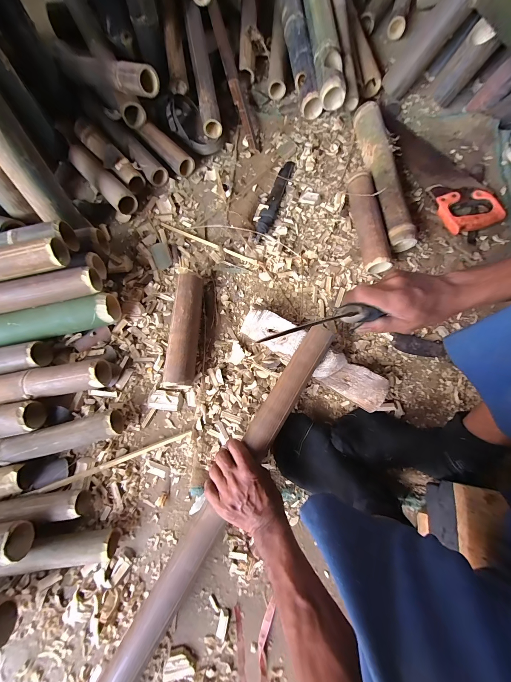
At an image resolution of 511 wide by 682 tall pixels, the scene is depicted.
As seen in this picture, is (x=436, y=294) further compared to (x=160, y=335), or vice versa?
(x=160, y=335)

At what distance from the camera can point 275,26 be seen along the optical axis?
0.770 meters

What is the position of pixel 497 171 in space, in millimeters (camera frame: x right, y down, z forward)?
(629, -442, 673)

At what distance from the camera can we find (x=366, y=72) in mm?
727

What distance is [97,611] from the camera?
1.381ft

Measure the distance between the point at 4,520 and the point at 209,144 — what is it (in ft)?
2.997

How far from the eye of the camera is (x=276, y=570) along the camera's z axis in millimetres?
334

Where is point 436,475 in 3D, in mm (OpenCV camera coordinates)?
(301, 223, 430)

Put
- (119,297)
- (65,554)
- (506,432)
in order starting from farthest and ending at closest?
(119,297), (65,554), (506,432)

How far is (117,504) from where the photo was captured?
1.543ft

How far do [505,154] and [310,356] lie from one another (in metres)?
0.791

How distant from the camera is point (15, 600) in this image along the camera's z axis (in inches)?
16.47

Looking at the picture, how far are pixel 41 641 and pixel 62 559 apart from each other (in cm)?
14.0

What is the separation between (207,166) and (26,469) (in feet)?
2.621

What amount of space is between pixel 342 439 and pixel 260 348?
0.234 m

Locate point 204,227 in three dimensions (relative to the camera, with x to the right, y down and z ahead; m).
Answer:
(-0.127, -0.281, 0.640)

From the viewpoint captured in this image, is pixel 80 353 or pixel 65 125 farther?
pixel 65 125

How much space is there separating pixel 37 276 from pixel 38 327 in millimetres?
101

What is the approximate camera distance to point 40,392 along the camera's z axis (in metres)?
0.476

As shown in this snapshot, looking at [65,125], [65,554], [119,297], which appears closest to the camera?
[65,554]

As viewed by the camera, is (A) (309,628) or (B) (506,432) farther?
(B) (506,432)

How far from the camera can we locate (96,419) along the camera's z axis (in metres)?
0.468

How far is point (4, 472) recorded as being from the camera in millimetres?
446
